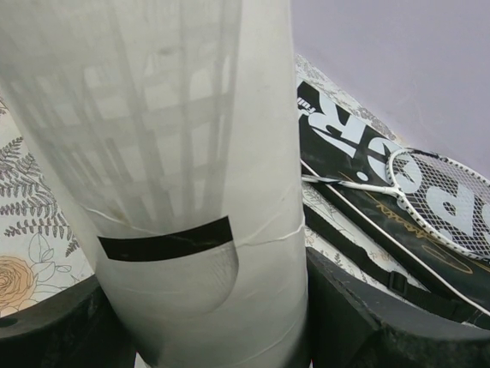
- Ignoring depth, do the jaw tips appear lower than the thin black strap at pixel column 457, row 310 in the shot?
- no
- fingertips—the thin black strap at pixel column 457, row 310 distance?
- 0.352 m
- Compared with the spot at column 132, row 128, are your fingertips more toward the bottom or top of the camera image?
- bottom
